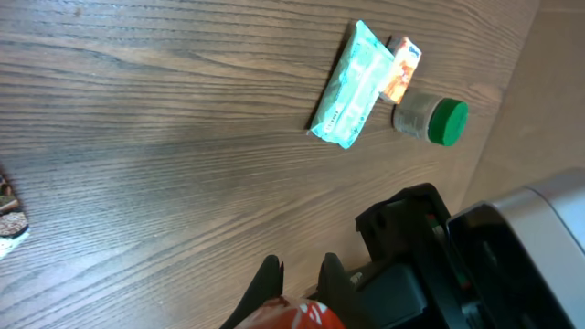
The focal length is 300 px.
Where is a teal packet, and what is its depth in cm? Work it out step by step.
Location: (360, 78)
Opposite edges: (330, 142), (378, 40)
Apparent span = √((378 − 330)² + (142 − 40)²) = 113 px
True span ≈ 12.6 cm
Depth = focal length × true span ÷ apparent span = 300 × 12.6 ÷ 113 = 33.5 cm
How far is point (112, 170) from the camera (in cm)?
22.5
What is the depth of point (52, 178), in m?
0.201
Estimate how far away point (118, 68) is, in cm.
20.3
